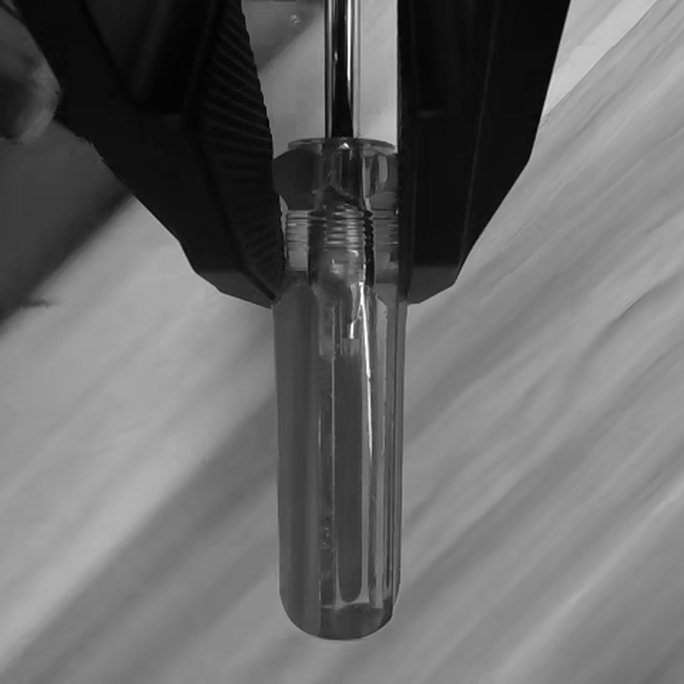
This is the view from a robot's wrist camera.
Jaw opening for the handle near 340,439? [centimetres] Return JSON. {"estimate_cm": 2.3}
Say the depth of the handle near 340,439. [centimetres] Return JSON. {"estimate_cm": 10.0}
